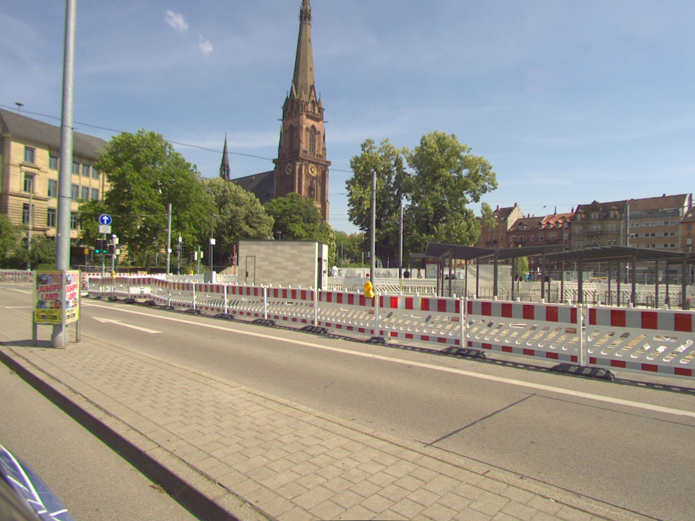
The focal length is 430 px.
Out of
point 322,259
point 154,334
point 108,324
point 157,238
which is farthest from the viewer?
point 157,238

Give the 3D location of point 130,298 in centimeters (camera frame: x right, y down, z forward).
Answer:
(-968, 166, 1994)

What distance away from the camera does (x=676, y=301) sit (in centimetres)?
2218

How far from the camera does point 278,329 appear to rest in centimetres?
1177

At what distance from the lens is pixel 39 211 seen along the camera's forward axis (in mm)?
66616

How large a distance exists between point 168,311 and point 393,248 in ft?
150

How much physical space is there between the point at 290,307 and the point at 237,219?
170ft

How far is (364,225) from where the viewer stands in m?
60.3

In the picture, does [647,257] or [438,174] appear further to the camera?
[438,174]

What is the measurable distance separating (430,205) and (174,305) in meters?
46.8

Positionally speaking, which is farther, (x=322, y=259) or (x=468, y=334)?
(x=322, y=259)

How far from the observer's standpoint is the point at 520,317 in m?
7.45

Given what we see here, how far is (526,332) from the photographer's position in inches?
503

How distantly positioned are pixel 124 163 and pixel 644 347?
67.4 m

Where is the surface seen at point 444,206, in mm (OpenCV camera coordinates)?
(12392, -6713, 54893)

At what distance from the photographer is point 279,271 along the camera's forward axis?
20.1m

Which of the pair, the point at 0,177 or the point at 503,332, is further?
the point at 0,177

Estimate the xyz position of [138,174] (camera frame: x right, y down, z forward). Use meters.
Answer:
(-29.41, -11.75, 62.53)

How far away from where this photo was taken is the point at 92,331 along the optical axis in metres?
10.3

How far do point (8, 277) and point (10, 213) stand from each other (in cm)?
1620

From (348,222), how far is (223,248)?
2249 centimetres

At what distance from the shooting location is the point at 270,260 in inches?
794

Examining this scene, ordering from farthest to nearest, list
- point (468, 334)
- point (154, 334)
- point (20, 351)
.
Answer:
point (468, 334) → point (154, 334) → point (20, 351)
